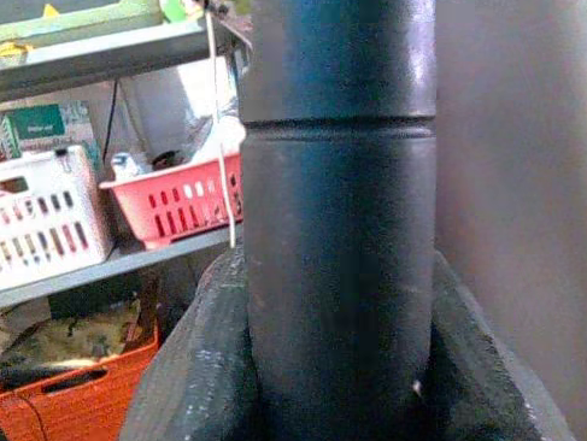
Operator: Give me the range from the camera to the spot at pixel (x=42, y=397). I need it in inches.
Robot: 30.8
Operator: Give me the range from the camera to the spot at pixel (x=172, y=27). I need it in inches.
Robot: 32.0
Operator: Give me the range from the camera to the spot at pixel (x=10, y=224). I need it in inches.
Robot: 30.4
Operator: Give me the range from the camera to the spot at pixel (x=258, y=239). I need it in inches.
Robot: 2.4
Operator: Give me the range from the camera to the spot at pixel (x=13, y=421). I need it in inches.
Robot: 30.8
